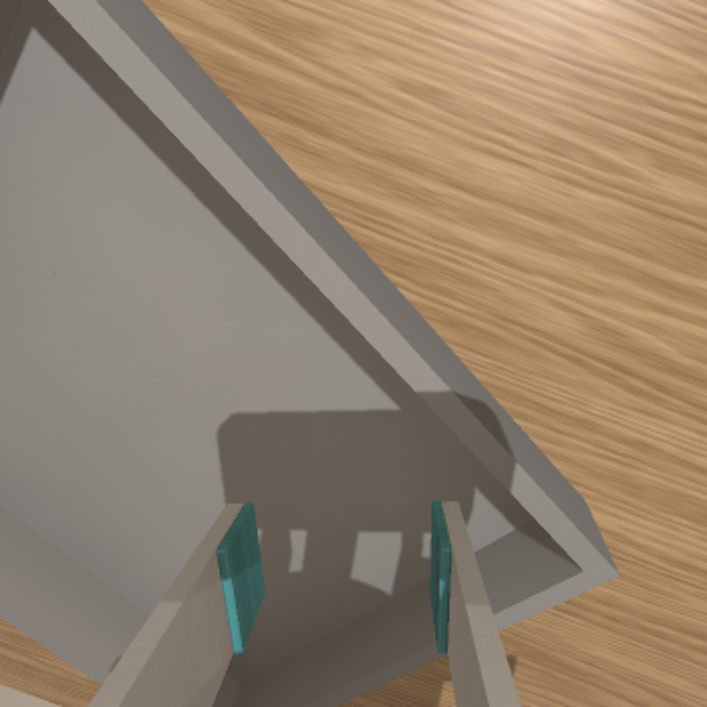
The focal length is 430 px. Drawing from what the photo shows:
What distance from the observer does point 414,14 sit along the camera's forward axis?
10.1cm

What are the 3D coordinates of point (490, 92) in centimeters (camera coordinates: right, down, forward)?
(3.0, -5.3, 10.1)

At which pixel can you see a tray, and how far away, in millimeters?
(126, 324), 133 millimeters

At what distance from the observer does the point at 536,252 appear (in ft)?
0.35

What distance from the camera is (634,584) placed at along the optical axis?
4.95 inches

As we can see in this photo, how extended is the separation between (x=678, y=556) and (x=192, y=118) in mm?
170

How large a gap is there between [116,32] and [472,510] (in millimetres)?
135

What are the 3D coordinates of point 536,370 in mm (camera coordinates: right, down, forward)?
(50, 6, 114)

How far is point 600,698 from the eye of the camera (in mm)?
142

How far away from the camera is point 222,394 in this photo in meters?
0.13

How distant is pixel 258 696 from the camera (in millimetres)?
158

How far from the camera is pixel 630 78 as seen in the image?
9.5 centimetres

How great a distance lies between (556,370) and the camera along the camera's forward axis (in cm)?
11.3
